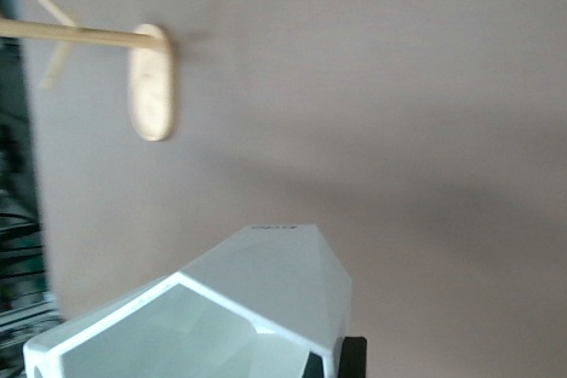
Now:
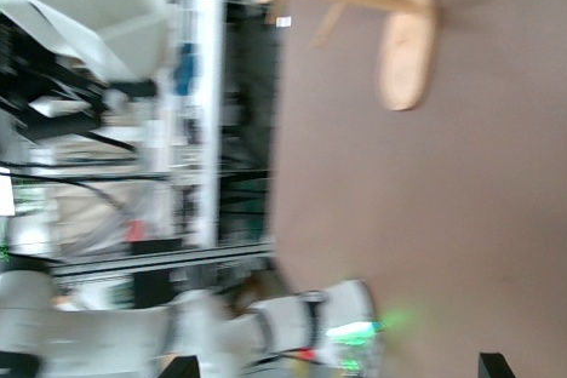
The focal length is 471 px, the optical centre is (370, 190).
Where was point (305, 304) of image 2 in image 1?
hidden
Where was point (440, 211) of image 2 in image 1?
[209, 231]
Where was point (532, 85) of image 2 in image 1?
[257, 107]
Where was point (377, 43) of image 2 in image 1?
[124, 77]
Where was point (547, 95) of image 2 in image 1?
[269, 114]
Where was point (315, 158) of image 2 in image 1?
[85, 200]
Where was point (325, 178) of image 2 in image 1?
[99, 219]
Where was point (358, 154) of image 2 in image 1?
[126, 189]
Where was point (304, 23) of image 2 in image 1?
[47, 59]
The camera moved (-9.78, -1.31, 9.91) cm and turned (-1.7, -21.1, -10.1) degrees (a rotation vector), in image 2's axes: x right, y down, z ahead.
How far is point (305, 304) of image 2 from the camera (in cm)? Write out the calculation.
In image 1: hidden, so can't triangulate
Depth by eye ≈ 103.7 cm
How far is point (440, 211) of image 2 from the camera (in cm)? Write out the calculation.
In image 1: (209, 231)
Lens distortion: small
Without the rotation = (209, 231) rotated by (1.7, 21.1, 10.1) degrees = (384, 203)
Disparity in x = 384 - 440 = -56 px
Pixels from centre = 384 - 370 = 14 px
Depth = (focal length · move right - pixels from centre · move ahead) / disparity = (471 · (-9.78) - 14 · 9.91) / (-56) = (-4606.38 - 138.74) / (-56) = -4745.12 / (-56) = 84.7 cm
